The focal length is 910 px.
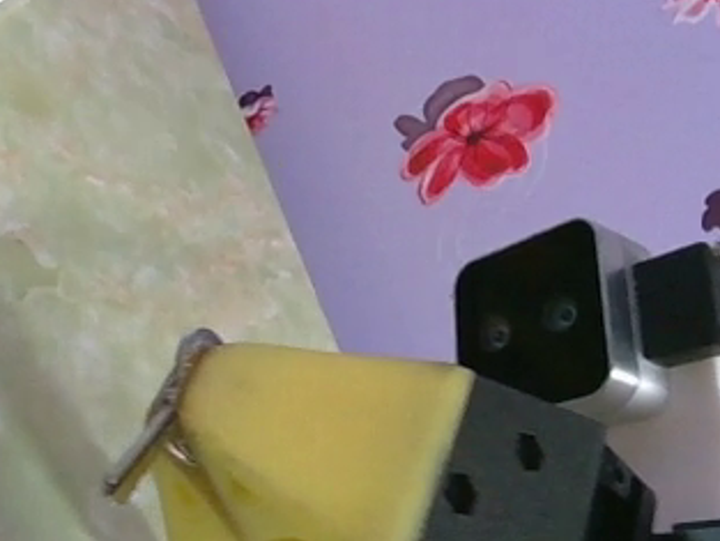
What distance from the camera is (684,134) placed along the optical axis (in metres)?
0.617

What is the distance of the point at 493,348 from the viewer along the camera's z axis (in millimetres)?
211

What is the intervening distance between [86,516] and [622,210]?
426 mm

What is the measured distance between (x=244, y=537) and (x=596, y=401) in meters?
0.094

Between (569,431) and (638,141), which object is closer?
(569,431)

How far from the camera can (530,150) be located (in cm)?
65.7

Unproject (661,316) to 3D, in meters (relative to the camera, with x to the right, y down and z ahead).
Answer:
(0.063, 0.010, 0.195)

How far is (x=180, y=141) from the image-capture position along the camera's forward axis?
56.6cm

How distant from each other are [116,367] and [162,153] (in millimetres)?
178

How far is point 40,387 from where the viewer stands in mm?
351

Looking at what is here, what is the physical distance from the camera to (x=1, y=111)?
1.363ft

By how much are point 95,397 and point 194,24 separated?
385mm

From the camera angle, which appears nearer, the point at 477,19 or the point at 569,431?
the point at 569,431

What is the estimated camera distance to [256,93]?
750 mm

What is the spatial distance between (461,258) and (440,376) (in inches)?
21.40

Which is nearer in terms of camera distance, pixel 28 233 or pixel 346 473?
pixel 346 473

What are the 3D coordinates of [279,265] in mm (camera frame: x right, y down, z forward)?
(-55, -3, 604)

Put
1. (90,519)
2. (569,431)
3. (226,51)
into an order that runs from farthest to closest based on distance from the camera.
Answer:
1. (226,51)
2. (90,519)
3. (569,431)

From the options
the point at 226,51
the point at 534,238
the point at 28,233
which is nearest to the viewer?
the point at 534,238

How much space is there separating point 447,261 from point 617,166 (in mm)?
134

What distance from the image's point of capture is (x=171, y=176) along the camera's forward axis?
0.532 m

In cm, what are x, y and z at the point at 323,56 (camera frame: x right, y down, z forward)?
(-3.0, -17.1, 72.9)

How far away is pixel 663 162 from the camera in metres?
0.621
